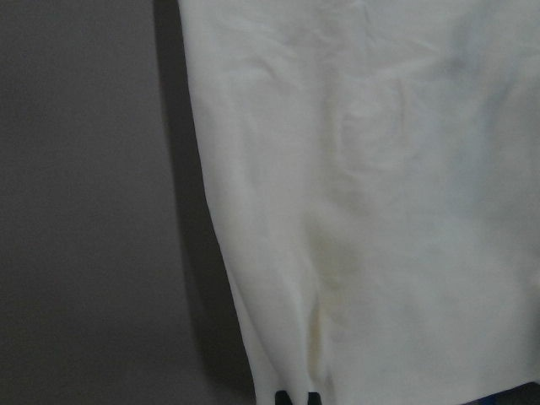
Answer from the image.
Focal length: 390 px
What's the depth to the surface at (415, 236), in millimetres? 198 millimetres
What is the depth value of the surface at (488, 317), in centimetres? 20.6 centimetres
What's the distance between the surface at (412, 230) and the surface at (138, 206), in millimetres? 131 millimetres
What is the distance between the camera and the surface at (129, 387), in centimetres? 15.8 centimetres
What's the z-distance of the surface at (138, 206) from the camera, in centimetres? 16.7 centimetres
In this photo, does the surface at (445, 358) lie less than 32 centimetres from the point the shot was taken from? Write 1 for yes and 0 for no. 1
